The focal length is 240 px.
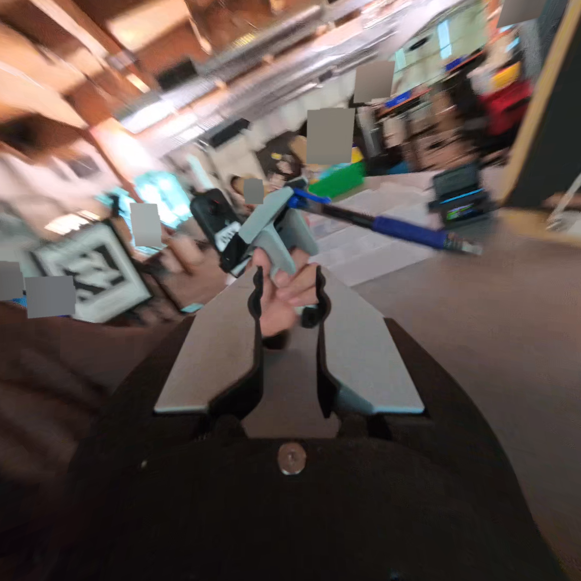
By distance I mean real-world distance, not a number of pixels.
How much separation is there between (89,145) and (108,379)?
577.5 centimetres

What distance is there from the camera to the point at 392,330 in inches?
3.47

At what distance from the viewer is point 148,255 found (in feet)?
8.417

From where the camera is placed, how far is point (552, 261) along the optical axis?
10.77 inches

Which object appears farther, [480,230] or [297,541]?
[480,230]

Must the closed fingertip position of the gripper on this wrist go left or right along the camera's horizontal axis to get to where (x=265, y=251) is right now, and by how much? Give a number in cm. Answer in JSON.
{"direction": "left", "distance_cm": 2.2}

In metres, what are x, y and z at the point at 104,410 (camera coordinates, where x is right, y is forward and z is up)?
(-0.047, 0.062, -0.031)

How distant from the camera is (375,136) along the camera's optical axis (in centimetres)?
166.5

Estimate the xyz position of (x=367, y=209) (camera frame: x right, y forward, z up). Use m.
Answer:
(0.171, 0.542, 0.179)

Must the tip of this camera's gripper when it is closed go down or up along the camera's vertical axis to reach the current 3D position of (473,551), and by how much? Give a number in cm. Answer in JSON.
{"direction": "down", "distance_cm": 5.6}

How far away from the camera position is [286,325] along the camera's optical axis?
28.8 centimetres

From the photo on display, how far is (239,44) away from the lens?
3536 millimetres

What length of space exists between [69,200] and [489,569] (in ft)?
19.874

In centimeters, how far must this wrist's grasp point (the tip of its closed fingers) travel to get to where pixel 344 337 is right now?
7.7

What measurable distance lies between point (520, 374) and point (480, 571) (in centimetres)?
21.8

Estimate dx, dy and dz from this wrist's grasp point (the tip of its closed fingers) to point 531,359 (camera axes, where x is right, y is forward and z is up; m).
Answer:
(0.196, 0.045, -0.070)

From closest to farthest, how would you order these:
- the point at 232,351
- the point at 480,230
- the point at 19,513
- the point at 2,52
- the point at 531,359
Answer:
the point at 232,351
the point at 531,359
the point at 19,513
the point at 480,230
the point at 2,52

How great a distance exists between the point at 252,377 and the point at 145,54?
567.0 centimetres

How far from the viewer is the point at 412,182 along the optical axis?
79.9 cm

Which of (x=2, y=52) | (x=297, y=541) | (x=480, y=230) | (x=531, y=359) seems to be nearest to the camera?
(x=297, y=541)

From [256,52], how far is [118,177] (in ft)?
10.243

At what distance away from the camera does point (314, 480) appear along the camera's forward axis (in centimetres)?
4.7

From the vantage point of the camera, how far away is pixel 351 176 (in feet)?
3.848

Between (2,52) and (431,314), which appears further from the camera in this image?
(2,52)

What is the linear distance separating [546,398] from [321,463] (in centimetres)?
21.7

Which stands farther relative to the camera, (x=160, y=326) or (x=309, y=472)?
(x=160, y=326)

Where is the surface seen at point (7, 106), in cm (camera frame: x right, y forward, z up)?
(-381.8, 328.8, 247.9)
